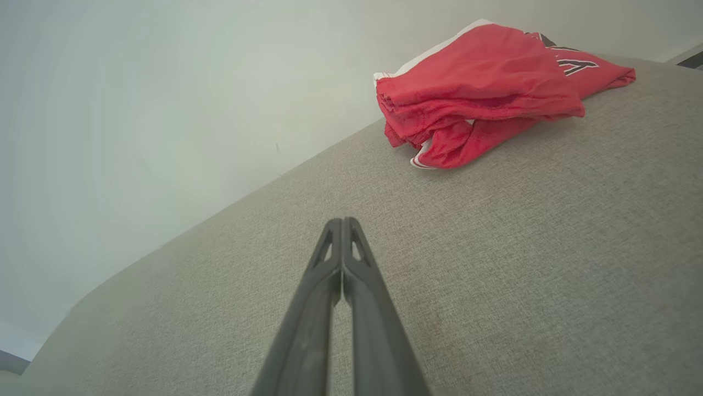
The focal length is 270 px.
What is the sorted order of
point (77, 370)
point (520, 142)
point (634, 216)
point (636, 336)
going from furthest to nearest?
point (77, 370), point (520, 142), point (634, 216), point (636, 336)

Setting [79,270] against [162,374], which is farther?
[79,270]

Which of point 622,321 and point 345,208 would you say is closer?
point 622,321

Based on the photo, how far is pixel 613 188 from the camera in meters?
0.172

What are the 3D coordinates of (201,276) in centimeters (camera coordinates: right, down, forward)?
(-18.3, 7.1, 32.7)

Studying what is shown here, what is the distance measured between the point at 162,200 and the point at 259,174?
24.8 cm

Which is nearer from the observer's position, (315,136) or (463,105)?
(463,105)

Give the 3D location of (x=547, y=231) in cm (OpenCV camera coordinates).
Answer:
(12.7, 0.8, 17.3)

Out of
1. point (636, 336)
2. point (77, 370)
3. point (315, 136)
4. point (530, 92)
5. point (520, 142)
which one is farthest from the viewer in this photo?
point (315, 136)

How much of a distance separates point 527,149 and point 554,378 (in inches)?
7.07

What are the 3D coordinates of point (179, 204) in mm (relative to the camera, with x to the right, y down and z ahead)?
(-422, -33, 655)

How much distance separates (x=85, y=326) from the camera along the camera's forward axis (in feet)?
1.316

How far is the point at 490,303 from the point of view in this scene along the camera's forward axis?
159 mm

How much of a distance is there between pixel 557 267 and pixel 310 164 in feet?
1.177

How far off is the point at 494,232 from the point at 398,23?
0.491m

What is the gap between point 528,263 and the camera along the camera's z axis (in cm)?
16.5

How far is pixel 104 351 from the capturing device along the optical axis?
31.8 cm

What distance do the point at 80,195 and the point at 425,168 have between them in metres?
0.793

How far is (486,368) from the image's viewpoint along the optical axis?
0.458 ft

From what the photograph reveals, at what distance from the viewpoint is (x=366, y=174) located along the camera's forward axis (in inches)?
12.41

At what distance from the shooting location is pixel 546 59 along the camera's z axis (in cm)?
22.1

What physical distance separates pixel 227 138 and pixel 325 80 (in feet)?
0.808

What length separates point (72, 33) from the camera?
449mm
